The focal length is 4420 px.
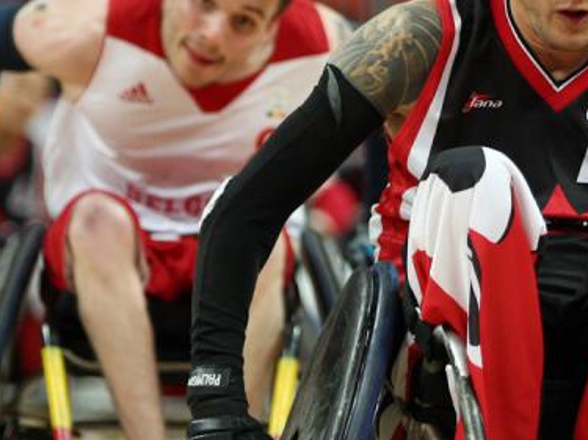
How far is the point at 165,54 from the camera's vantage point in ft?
34.6

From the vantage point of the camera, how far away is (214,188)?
35.4ft

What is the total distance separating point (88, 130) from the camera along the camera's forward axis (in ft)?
35.5

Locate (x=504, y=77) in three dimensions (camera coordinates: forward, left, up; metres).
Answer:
(7.29, -0.35, 0.24)

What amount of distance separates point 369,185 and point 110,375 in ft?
2.40

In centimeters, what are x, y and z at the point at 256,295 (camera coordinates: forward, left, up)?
(1013, 9, -17)

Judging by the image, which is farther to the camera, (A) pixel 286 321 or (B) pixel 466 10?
(A) pixel 286 321

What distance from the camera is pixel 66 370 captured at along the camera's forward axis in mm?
10604

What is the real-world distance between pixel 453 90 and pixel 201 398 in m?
0.70

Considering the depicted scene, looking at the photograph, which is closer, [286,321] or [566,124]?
[566,124]

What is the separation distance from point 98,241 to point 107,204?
12 centimetres

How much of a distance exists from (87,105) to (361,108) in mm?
3700

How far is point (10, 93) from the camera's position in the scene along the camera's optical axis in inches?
805

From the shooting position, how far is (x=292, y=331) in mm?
10367

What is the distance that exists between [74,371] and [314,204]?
6308mm

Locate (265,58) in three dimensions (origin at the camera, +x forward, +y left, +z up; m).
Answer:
(10.66, 0.07, 0.39)

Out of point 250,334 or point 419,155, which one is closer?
point 419,155

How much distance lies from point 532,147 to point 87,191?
10.3 ft

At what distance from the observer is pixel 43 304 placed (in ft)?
34.2

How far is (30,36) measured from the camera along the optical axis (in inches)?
414

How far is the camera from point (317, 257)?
33.2 ft
